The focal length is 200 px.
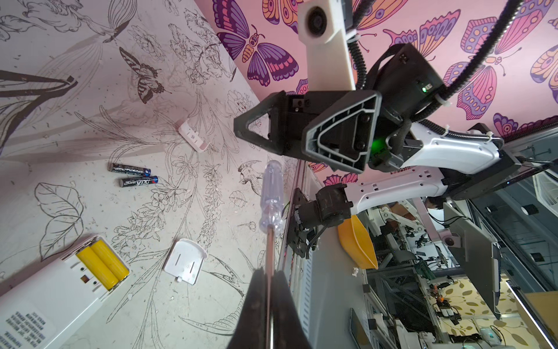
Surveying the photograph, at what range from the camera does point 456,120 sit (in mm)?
606

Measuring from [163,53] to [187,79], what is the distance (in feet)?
0.187

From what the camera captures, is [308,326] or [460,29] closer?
[308,326]

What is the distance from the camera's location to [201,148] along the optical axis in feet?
1.174

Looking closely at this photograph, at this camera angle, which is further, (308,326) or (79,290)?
(308,326)

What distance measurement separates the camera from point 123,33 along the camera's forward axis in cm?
32.3

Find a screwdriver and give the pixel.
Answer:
(272, 193)

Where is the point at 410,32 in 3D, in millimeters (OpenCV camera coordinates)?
(386, -348, 528)

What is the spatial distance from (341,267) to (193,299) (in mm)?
567

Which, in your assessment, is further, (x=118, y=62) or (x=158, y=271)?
(x=118, y=62)

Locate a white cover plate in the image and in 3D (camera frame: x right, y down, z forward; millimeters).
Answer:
(185, 265), at (-108, 117, 259)

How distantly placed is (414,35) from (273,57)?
0.394m

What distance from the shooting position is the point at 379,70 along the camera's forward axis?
0.782ft

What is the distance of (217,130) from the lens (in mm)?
422

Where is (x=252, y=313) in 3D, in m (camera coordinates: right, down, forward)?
(-0.005, 0.046, 0.067)

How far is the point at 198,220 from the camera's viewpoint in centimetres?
30.4

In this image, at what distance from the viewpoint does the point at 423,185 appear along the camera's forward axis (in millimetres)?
408

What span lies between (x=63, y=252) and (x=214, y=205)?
187 millimetres

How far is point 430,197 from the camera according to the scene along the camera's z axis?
1.397ft
